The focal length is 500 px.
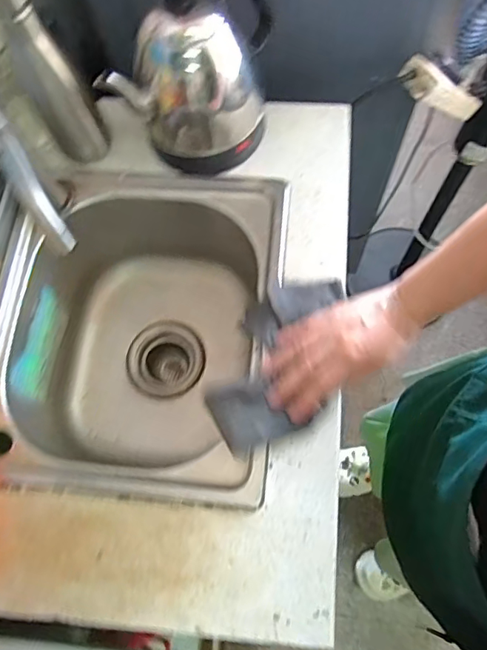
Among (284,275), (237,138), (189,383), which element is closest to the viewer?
(284,275)

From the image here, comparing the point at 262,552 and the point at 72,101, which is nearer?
the point at 262,552

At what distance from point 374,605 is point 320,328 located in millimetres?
1012

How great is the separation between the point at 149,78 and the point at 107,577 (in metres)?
0.509

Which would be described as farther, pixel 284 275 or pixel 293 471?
pixel 284 275

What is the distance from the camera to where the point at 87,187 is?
2.089ft

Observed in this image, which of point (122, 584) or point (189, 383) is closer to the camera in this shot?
point (122, 584)

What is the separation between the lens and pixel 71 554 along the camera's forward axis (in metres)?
0.479

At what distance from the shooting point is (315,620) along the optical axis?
447mm

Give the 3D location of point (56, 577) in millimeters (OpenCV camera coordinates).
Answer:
(-174, 235, 468)

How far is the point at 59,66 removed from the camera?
1.743 ft

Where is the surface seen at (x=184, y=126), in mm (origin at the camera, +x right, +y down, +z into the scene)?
(-68, -230, 591)

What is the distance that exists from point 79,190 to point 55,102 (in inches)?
4.07

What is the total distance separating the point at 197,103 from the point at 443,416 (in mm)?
461

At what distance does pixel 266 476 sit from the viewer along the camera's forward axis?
493 millimetres

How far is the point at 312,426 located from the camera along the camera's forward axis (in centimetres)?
50.2

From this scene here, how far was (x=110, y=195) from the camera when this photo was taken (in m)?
0.634

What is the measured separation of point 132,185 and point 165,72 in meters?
0.143

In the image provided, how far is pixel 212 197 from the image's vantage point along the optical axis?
61.6 cm

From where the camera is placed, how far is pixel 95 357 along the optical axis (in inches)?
32.93

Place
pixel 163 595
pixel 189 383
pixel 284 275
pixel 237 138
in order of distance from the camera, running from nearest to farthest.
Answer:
pixel 163 595, pixel 284 275, pixel 237 138, pixel 189 383

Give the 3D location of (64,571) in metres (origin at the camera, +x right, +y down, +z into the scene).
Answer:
(-0.168, 0.231, 0.471)

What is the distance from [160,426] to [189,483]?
0.666ft
